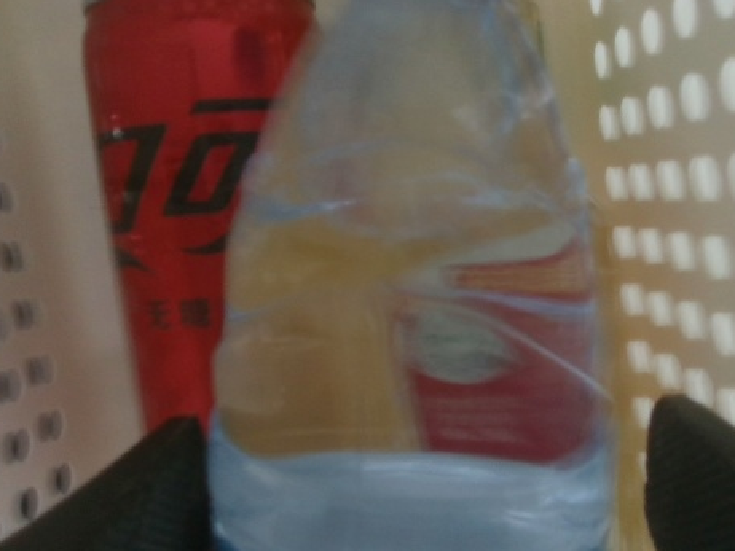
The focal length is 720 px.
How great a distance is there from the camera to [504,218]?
13.7 centimetres

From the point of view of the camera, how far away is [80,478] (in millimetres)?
204

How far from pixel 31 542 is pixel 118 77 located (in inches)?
4.10

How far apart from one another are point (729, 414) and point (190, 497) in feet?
0.34

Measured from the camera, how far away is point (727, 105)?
13.2 centimetres

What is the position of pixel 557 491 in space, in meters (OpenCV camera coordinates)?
(0.033, 0.038, 0.124)

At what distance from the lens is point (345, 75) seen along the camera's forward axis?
0.500ft

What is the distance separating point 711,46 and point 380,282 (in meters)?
0.08

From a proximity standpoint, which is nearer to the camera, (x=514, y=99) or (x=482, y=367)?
(x=482, y=367)

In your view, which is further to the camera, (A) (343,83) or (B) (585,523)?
(A) (343,83)

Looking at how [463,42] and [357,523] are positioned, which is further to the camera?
[463,42]

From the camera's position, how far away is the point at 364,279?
0.13 metres

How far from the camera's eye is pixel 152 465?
10.0 centimetres

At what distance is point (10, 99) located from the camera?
20.2 centimetres

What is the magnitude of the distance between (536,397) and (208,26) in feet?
0.33

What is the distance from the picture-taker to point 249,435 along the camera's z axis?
0.400ft

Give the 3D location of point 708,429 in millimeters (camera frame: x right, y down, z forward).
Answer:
(48, 22, 100)
